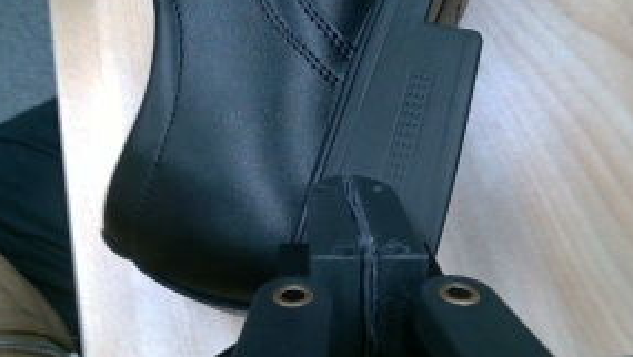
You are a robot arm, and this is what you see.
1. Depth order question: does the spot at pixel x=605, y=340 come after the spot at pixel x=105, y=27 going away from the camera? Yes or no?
no
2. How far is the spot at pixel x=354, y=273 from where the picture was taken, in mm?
roughly 78 millimetres
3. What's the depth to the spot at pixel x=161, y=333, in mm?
roughly 177 millimetres
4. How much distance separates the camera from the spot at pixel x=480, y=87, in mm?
roughly 213 millimetres
